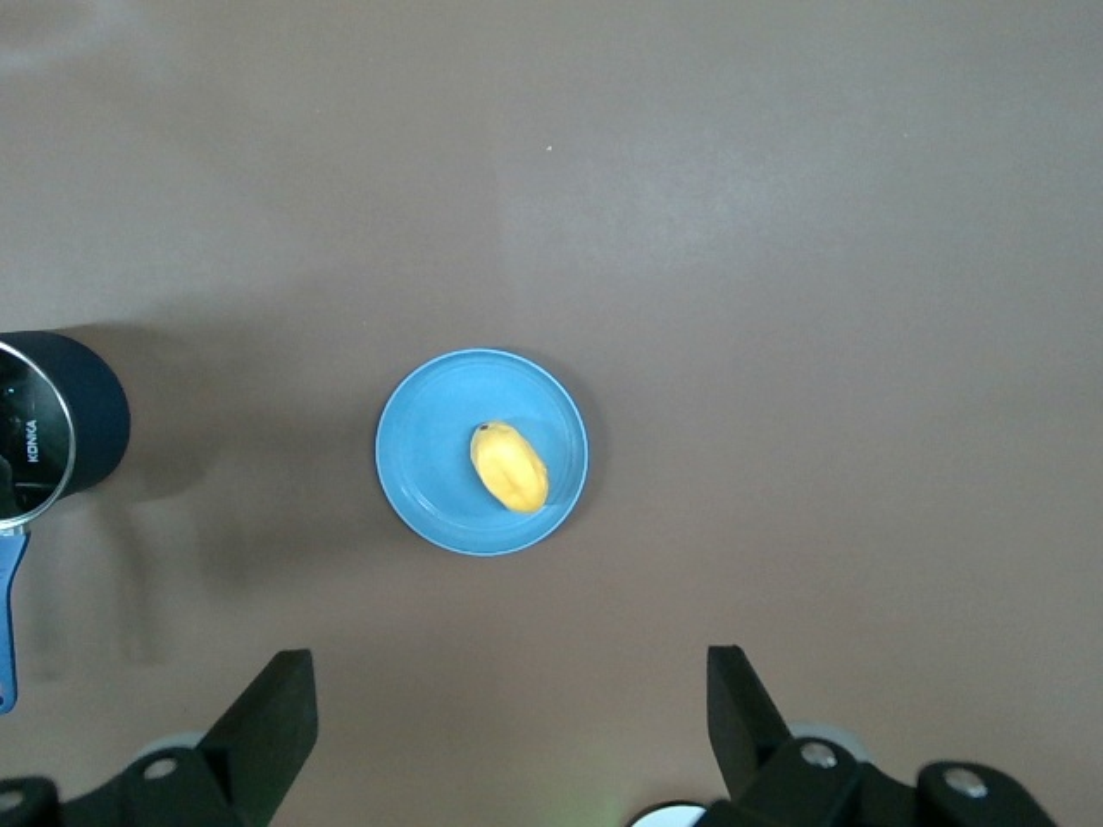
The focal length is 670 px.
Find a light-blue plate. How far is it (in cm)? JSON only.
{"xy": [466, 388], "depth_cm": 62.8}
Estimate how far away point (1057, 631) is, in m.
0.665
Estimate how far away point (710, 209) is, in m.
0.600
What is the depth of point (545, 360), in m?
0.627
